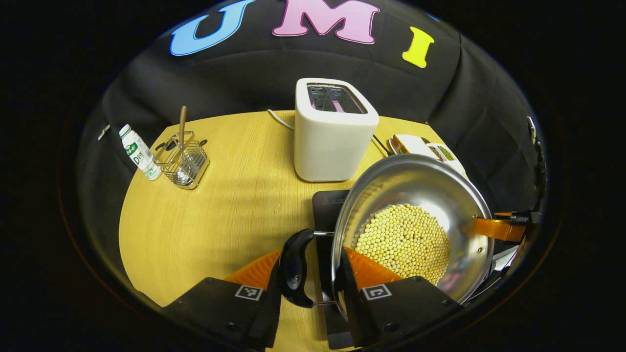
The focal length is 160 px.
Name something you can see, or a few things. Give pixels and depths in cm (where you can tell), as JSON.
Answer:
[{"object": "black induction cooktop", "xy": [326, 205], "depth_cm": 22.3}, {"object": "bottle", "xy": [139, 152]}, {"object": "wire basket", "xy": [182, 161]}, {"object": "steel pot", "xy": [415, 186], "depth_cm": 19.5}, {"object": "white toaster", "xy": [332, 132], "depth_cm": 19.7}]

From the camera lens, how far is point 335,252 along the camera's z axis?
0.352 ft

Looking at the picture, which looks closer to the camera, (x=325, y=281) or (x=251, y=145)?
(x=325, y=281)

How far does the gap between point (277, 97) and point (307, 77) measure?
0.472 feet

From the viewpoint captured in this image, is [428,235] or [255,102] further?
[255,102]

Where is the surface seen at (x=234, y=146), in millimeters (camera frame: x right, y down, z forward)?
(-212, -97, 366)

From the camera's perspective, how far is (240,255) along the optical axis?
210mm

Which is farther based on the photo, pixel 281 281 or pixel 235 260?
pixel 235 260

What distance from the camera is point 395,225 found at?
0.182m

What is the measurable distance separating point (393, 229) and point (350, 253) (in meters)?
0.094

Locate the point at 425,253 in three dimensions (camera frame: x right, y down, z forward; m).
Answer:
(0.151, 0.116, 0.155)

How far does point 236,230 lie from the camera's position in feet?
0.777

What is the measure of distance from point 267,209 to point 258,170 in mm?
105

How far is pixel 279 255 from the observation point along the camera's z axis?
0.115 m

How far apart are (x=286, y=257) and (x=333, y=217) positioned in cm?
11.6

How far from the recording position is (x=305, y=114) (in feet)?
0.602

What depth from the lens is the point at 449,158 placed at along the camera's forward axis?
376mm

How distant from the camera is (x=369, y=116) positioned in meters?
0.191
